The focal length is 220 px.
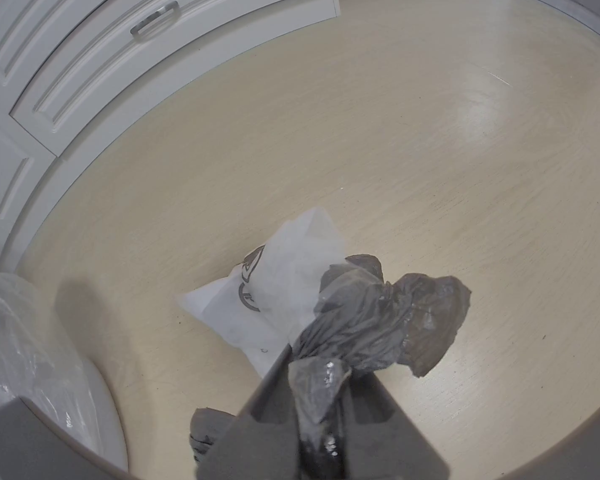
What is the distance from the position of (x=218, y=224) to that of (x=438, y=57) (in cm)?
38.6

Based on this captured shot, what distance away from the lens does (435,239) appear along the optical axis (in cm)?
14.2

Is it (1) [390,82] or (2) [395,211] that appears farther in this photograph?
(1) [390,82]

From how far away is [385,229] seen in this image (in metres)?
0.16

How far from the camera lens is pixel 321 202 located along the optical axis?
0.18 m

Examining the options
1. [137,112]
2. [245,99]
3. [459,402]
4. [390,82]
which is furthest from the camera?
[137,112]

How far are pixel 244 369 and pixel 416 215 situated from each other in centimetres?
17.3

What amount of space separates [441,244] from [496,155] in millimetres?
114

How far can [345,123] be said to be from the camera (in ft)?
0.69

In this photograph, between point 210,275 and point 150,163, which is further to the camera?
point 150,163

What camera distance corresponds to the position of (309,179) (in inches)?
7.61

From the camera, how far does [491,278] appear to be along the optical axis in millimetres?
119

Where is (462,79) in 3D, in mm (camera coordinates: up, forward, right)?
(208, 194, 209)

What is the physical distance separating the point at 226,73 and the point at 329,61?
22.4cm

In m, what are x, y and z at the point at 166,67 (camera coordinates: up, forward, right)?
(0.372, 0.357, -0.304)

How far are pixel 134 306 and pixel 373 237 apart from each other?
24.8 centimetres

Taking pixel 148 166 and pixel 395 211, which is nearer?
pixel 395 211

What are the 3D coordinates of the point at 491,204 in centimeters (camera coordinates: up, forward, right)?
(2.6, 13.5, 15.3)

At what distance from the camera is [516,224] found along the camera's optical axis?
12.3 centimetres

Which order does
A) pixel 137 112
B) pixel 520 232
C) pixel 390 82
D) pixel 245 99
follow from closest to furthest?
pixel 520 232, pixel 390 82, pixel 245 99, pixel 137 112

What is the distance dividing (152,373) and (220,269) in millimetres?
123

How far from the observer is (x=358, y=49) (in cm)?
27.8

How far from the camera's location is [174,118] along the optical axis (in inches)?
13.62
